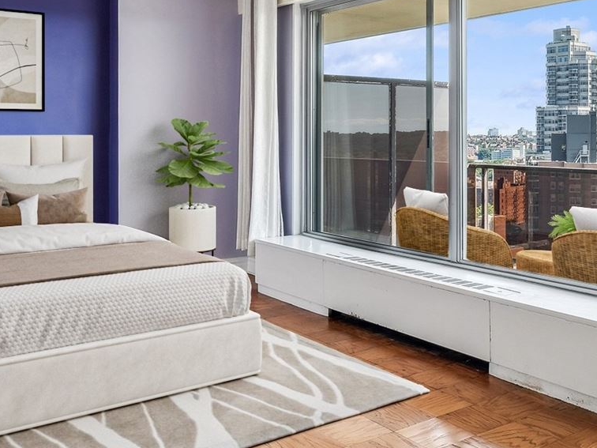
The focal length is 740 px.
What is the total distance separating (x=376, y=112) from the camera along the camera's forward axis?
17.3 feet

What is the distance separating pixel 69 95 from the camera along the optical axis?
6021mm

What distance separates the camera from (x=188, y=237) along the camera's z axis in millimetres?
5837

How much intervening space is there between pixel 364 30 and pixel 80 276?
288 cm

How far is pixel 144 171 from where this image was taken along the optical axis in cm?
607

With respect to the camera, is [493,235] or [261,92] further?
[261,92]

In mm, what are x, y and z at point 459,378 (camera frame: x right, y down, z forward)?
(838, 793, 3801)

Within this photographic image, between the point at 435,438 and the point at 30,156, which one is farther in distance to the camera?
the point at 30,156

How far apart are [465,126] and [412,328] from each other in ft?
4.15

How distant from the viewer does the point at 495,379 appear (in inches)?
147

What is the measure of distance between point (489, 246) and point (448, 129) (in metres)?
0.78

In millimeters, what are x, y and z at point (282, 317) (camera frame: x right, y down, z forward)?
(-95, 627, 5091)

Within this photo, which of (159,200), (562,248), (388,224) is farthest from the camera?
(159,200)

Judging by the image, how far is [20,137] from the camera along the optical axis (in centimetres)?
571

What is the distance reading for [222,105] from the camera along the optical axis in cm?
639

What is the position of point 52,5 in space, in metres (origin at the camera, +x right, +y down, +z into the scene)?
(-1.90, -1.71, 5.90)

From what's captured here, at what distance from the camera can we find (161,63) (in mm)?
6074

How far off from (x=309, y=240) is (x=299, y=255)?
434 millimetres

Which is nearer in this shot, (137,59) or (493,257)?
(493,257)

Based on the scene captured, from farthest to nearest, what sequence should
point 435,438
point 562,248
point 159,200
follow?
1. point 159,200
2. point 562,248
3. point 435,438

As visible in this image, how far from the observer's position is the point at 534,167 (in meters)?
4.02

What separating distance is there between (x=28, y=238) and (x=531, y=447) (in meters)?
2.94

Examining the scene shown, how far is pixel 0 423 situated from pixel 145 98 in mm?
3365
